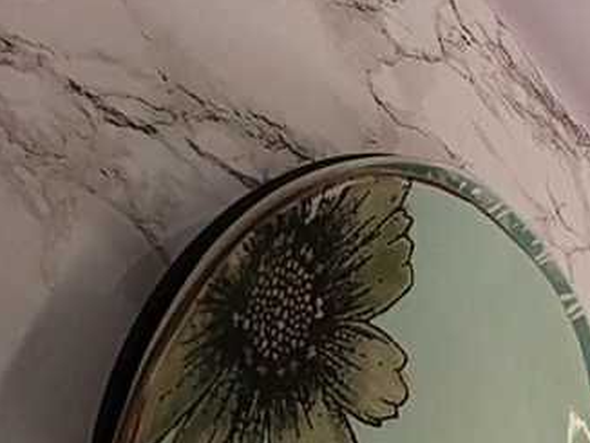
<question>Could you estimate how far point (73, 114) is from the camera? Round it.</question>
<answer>~6 inches.</answer>
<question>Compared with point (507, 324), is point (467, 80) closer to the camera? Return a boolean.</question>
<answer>False</answer>
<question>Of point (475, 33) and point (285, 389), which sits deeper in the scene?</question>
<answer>Point (475, 33).</answer>
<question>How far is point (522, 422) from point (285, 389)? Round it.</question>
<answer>~4 inches.</answer>
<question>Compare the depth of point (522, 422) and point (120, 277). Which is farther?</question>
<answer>Point (522, 422).</answer>
